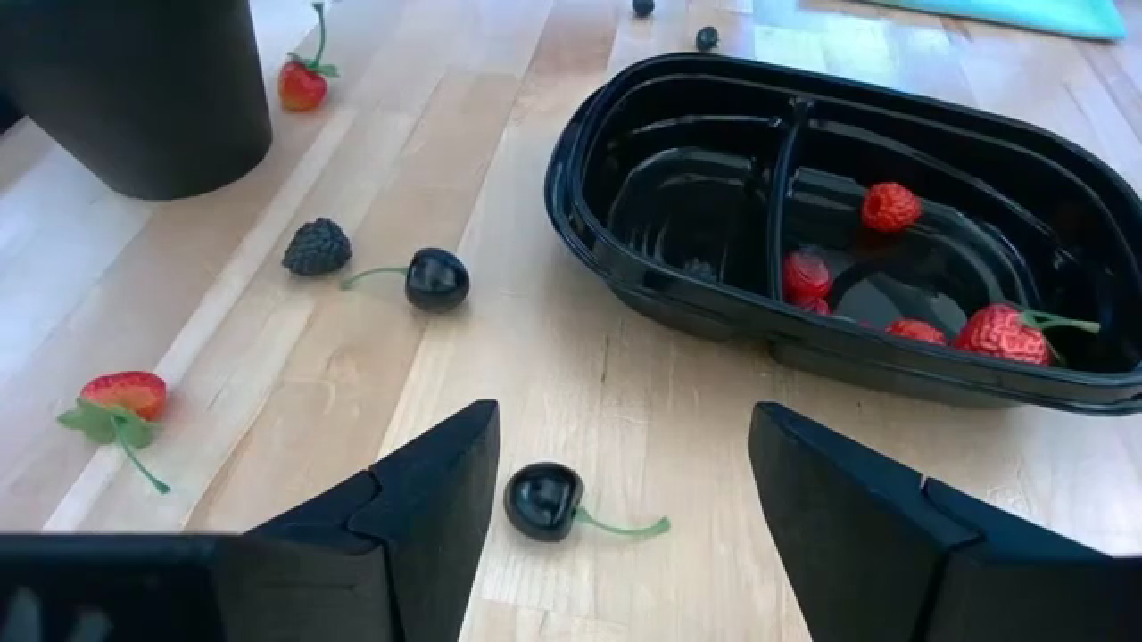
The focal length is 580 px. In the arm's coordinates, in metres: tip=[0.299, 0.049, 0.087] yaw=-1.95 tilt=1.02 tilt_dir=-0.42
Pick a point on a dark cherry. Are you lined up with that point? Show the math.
Dark cherry: at (539, 500)
Where the gripper would land if lowered vertically: (589, 572)
Gap right in the image ≈ -0.017 m
Gap up in the image ≈ 0.016 m
Image right, in the arm's axes = (cos(yaw), sin(yaw)) = (cos(-1.95), sin(-1.95)) = (-0.370, -0.929)
Image up, in the arm's axes = (-sin(yaw), cos(yaw)) = (0.929, -0.370)
Move = gap right × image right + gap up × image up = -0.017 × (-0.370, -0.929) + 0.016 × (0.929, -0.370) = (0.021, 0.010) m
Goal = tip + move = (0.299, 0.049) + (0.021, 0.010) = (0.320, 0.059) m
Length of the move = √(0.021² + 0.010²) = 0.023 m
Lined up (within 0.02 m)? 0.023 ≥ 0.02, so no
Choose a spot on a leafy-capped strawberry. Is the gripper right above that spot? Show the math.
Leafy-capped strawberry: at (124, 393)
Where the gripper would land if lowered vertically: (589, 572)
Gap right in the image ≈ -0.158 m
Gap up in the image ≈ 0.048 m
Image right, in the arm's axes = (cos(yaw), sin(yaw)) = (cos(-1.95), sin(-1.95)) = (-0.370, -0.929)
Image up, in the arm's axes = (-sin(yaw), cos(yaw)) = (0.929, -0.370)
Move = gap right × image right + gap up × image up = -0.158 × (-0.370, -0.929) + 0.048 × (0.929, -0.370) = (0.103, 0.129) m
Goal = tip + move = (0.299, 0.049) + (0.103, 0.129) = (0.402, 0.178) m
Length of the move = √(0.103² + 0.129²) = 0.165 m
Lined up (within 0.02 m)? 0.165 ≥ 0.02, so no
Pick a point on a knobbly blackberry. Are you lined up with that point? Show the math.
Knobbly blackberry: at (316, 246)
Where the gripper would land if lowered vertically: (589, 572)
Gap right in the image ≈ -0.113 m
Gap up in the image ≈ 0.120 m
Image right, in the arm's axes = (cos(yaw), sin(yaw)) = (cos(-1.95), sin(-1.95)) = (-0.370, -0.929)
Image up, in the arm's axes = (-sin(yaw), cos(yaw)) = (0.929, -0.370)
Move = gap right × image right + gap up × image up = -0.113 × (-0.370, -0.929) + 0.120 × (0.929, -0.370) = (0.153, 0.061) m
Goal = tip + move = (0.299, 0.049) + (0.153, 0.061) = (0.452, 0.110) m
Length of the move = √(0.153² + 0.061²) = 0.165 m
Lined up (within 0.02 m)? 0.165 ≥ 0.02, so no
